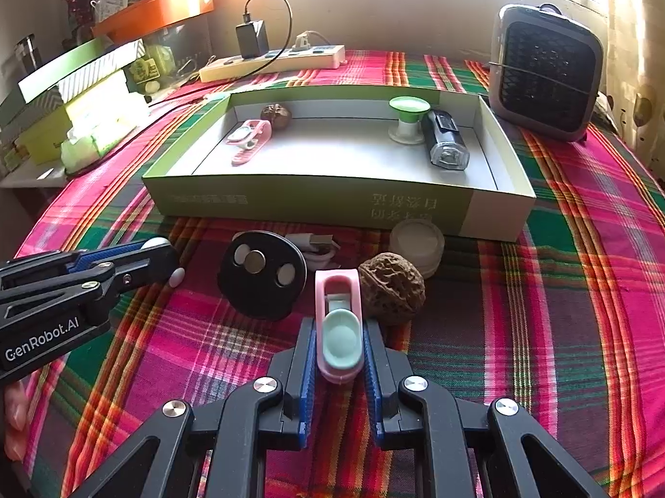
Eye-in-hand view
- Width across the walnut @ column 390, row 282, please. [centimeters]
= 2.6
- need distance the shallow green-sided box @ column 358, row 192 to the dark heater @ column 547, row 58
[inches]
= 9.4
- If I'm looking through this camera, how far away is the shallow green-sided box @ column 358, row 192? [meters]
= 0.148
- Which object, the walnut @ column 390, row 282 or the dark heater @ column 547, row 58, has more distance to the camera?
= dark heater
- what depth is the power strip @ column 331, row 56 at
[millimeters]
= 378
